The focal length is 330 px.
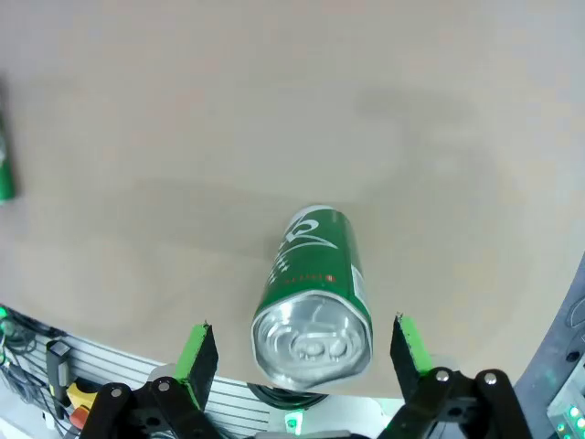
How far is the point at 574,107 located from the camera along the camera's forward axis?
0.622ft

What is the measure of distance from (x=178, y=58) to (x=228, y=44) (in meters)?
0.04

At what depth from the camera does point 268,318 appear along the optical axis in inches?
4.82

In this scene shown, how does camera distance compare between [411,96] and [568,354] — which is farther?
[568,354]

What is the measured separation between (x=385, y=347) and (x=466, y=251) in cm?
10.7

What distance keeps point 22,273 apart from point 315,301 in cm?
36.9

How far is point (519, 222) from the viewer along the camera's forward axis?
225 millimetres

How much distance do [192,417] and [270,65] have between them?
0.687ft

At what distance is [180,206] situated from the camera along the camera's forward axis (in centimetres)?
24.7

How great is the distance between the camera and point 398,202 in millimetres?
231

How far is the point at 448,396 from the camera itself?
88 mm

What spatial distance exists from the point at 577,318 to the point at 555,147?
4.883 ft

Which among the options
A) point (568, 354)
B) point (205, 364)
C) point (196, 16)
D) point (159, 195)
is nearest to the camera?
point (205, 364)

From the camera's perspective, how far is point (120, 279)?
27.5 centimetres

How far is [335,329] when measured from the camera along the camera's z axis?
12.1 cm

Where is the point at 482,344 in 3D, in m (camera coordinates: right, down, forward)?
(0.173, 0.108, 0.263)

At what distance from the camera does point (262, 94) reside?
0.707ft

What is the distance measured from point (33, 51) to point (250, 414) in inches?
22.04

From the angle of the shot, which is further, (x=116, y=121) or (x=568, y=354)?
(x=568, y=354)

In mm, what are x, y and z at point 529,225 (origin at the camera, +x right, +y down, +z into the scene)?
(190, -2, 225)

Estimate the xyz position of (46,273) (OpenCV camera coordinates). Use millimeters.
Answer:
(-268, 50, 286)

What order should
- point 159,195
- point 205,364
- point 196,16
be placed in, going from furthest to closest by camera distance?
point 159,195 > point 196,16 > point 205,364
